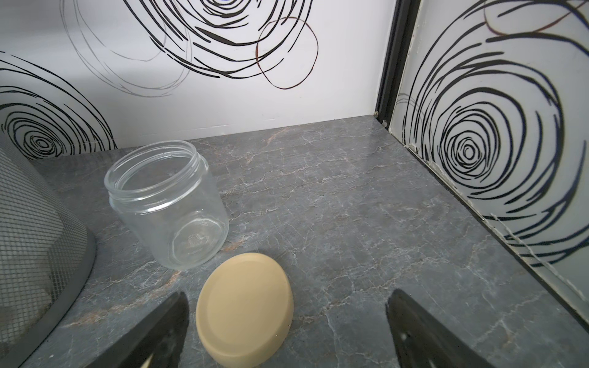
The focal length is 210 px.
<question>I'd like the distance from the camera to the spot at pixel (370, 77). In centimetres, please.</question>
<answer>43.9 centimetres.</answer>
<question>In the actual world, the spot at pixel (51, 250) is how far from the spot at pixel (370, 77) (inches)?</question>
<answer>21.1 inches.</answer>
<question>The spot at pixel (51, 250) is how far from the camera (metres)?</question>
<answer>0.188 metres.</answer>
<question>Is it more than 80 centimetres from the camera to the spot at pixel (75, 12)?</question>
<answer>Nope.</answer>
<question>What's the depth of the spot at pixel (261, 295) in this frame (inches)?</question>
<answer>7.1 inches.</answer>
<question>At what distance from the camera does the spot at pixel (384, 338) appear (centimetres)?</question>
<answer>16.4 centimetres.</answer>
